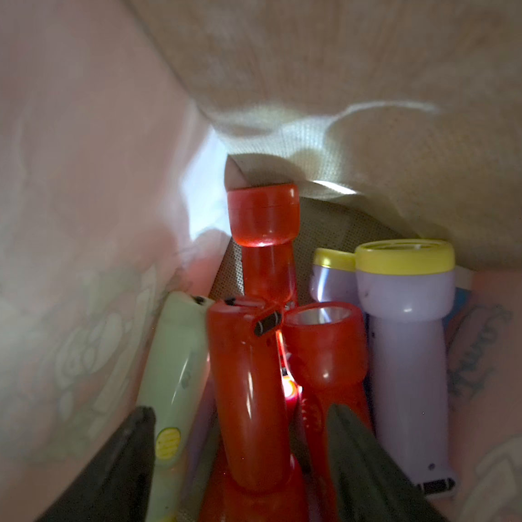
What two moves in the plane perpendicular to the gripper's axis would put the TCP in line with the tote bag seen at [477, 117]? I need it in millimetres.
right: 50 / up: 82
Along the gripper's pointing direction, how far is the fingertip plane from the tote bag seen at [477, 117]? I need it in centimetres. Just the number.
0.9
